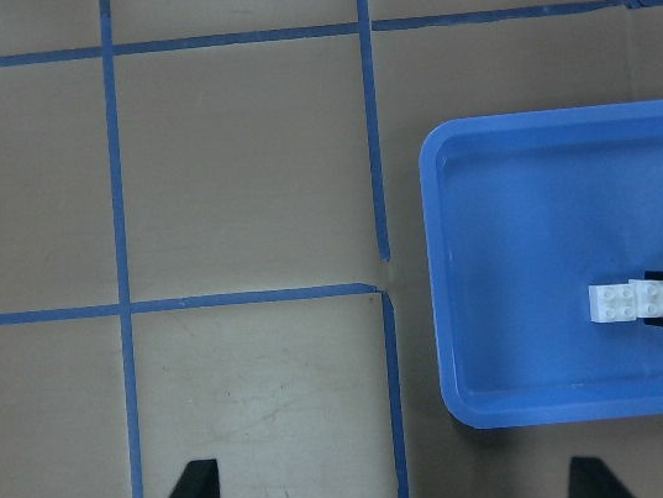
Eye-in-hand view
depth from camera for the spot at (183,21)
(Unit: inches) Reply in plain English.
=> Roughly 21.5 in from the viewpoint.
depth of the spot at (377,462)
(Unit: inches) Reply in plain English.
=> About 20.2 in.
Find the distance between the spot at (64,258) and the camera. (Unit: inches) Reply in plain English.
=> Approximately 21.3 in.
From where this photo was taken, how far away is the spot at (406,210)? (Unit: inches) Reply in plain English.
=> About 20.6 in.
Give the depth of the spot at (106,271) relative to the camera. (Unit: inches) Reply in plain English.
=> Estimated at 21.2 in.
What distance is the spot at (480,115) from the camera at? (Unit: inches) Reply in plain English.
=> The spot at (480,115) sits about 20.6 in away.
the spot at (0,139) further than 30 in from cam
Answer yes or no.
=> No.
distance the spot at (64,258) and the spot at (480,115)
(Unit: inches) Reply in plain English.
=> My estimate is 16.0 in.
